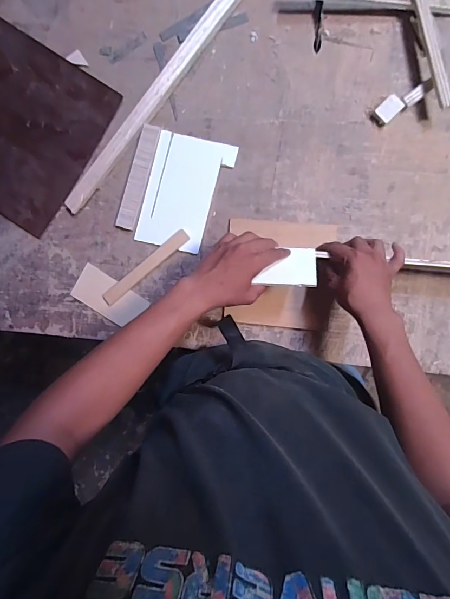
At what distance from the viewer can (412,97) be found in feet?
1.96

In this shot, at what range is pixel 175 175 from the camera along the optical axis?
2.130ft

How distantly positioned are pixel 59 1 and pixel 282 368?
2.531ft

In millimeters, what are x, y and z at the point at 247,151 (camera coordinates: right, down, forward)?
(40, -263, 638)

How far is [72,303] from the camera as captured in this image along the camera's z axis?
26.88 inches

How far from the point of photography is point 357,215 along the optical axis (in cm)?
62.6

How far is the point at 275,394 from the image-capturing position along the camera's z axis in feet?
1.14

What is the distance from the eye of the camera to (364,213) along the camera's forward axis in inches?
24.59

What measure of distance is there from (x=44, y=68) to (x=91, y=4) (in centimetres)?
14.3

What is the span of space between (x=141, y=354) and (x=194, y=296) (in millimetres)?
101

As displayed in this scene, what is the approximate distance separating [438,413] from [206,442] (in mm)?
281

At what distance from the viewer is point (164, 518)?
205 mm

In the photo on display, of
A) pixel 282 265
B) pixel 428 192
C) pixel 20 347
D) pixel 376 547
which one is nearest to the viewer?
pixel 376 547

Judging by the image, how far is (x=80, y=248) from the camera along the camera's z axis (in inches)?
26.65

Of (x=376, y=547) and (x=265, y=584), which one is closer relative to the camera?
(x=265, y=584)

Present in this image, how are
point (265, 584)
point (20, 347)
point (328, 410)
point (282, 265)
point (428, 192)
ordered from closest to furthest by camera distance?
point (265, 584)
point (328, 410)
point (282, 265)
point (428, 192)
point (20, 347)

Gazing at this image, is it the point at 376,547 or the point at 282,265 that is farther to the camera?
the point at 282,265

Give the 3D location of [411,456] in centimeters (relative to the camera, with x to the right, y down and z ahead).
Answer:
(20.3, 17.2, 38.9)

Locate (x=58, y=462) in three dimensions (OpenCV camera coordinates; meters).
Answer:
(-0.141, 0.138, 0.300)

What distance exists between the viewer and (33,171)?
2.197 feet

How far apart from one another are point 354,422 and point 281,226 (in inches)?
15.44

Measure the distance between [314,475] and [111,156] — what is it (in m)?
0.62

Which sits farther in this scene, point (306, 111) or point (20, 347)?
point (20, 347)
